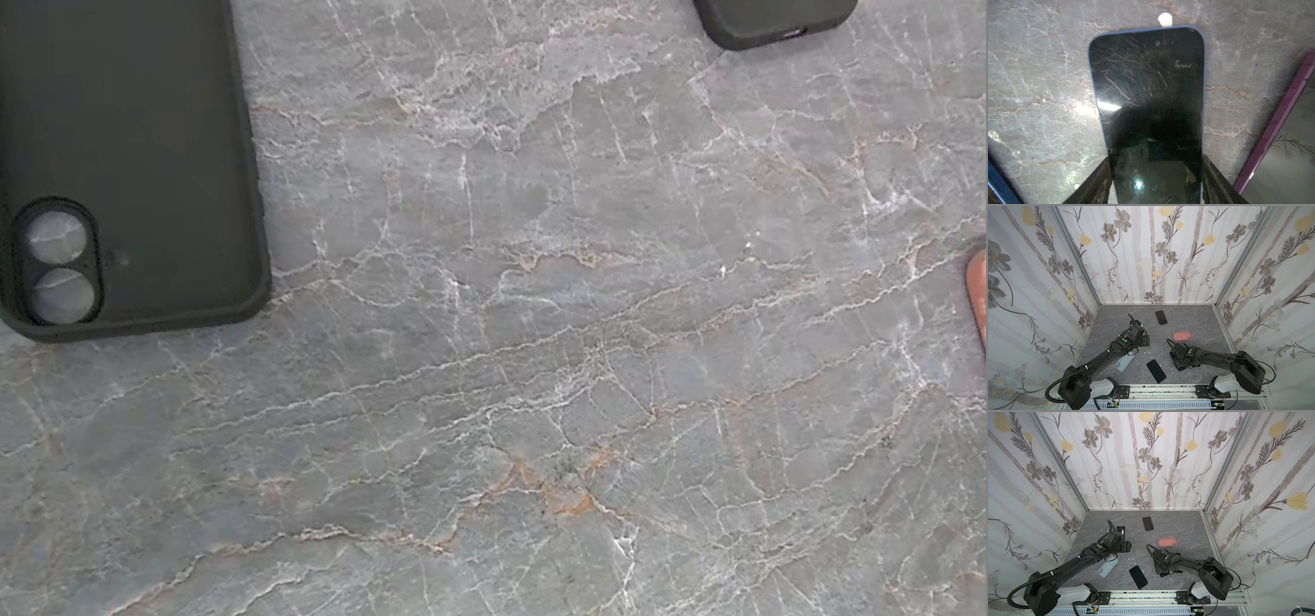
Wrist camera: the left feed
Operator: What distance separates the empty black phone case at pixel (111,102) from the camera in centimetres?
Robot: I'd estimate 25 cm.
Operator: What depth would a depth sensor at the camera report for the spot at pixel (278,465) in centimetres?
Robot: I'd say 22 cm.
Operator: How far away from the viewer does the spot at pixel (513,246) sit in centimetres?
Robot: Looks like 26 cm.
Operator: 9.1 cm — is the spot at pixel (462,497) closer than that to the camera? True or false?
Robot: false
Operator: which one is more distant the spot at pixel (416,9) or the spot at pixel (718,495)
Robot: The spot at pixel (416,9) is more distant.
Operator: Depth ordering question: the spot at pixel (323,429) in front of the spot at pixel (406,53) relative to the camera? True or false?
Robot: true
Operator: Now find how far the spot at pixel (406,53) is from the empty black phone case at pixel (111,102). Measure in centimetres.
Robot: I'd say 10 cm.
